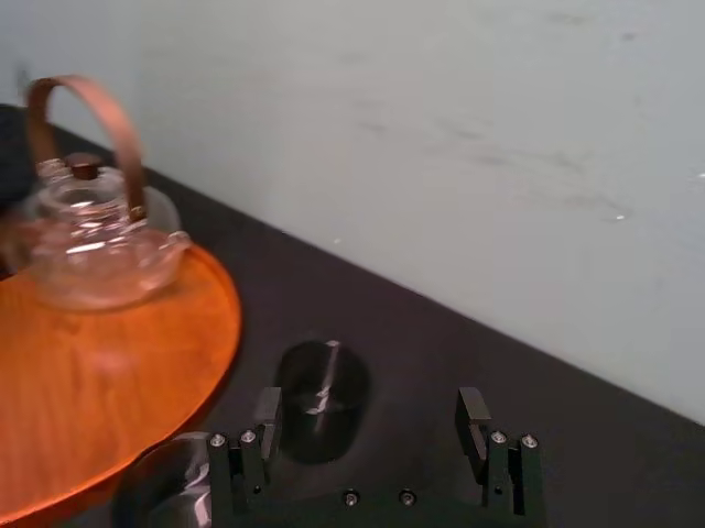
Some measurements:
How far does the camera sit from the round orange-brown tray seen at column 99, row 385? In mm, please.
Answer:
It's 325 mm away.
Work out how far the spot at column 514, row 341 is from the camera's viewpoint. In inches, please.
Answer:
Approximately 18 in.
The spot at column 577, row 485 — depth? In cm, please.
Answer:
Estimated at 32 cm.
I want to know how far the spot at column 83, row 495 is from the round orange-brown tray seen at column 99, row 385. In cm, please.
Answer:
It comes to 10 cm.
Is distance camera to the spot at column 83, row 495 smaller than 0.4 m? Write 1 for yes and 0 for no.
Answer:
1
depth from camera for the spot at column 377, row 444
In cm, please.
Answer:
Somewhere near 32 cm.
